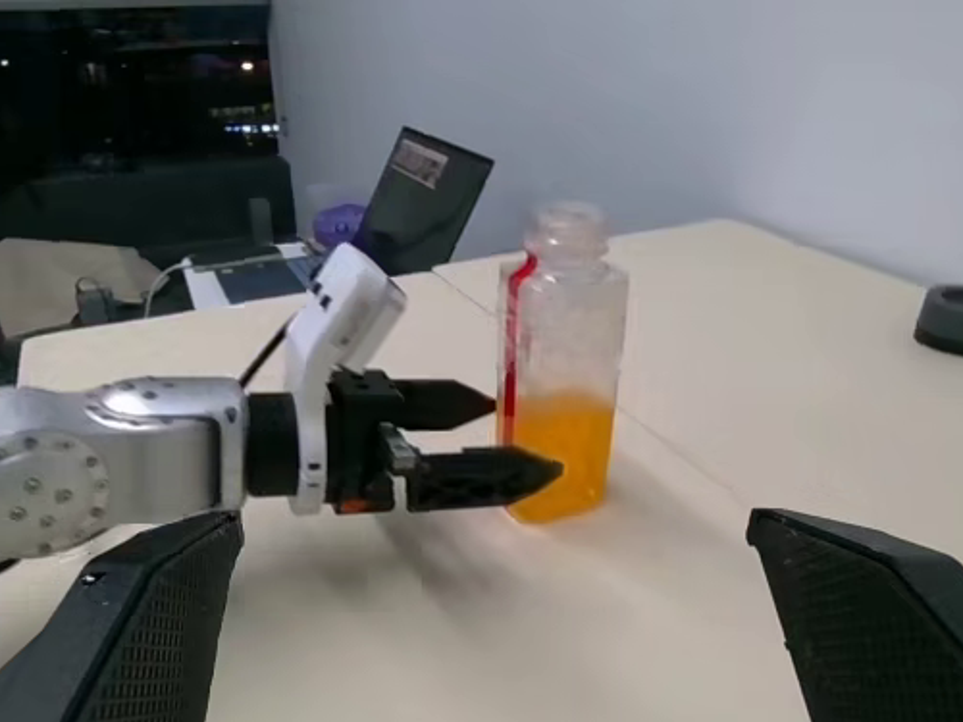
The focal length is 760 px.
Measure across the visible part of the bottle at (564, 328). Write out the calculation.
Physical size ≈ 15.9 cm
Edges: (564, 205), (564, 516)
Size in the image = 516 − 205 = 311 px
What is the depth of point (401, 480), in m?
0.424
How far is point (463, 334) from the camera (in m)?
0.634
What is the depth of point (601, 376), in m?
0.373
